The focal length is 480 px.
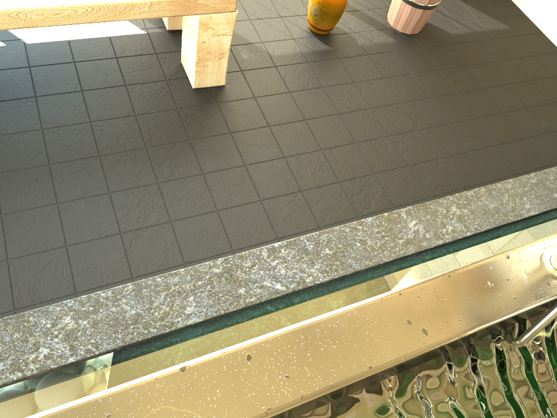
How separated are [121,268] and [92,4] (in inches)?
30.8

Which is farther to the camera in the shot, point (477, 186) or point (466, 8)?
point (466, 8)

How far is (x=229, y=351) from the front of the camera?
0.59 m

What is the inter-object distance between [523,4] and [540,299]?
2521 millimetres

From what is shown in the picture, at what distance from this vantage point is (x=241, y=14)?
7.18 feet

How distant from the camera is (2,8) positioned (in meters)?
1.34

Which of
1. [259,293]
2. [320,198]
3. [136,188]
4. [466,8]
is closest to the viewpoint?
[259,293]

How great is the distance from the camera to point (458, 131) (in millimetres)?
2035

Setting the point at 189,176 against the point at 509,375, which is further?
the point at 189,176

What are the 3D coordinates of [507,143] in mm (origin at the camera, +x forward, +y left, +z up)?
(2057, -978, 248)

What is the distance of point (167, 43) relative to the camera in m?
1.98

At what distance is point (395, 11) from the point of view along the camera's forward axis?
2.31m

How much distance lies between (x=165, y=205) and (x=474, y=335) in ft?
3.57

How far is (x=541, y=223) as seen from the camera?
182 centimetres

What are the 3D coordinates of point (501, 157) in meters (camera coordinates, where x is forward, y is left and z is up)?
(2.00, -0.92, 0.18)

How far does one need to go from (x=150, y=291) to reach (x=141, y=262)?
155 mm

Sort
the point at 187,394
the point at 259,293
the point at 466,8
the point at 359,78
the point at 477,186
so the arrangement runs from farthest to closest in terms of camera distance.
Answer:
the point at 466,8
the point at 359,78
the point at 477,186
the point at 259,293
the point at 187,394

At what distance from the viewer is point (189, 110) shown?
1802 mm

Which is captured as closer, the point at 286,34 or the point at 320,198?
the point at 320,198

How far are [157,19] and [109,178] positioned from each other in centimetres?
85

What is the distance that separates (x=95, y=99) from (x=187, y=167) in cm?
44

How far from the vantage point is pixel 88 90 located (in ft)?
5.78

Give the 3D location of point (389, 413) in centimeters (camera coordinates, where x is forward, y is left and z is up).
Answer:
(70, -16, -31)
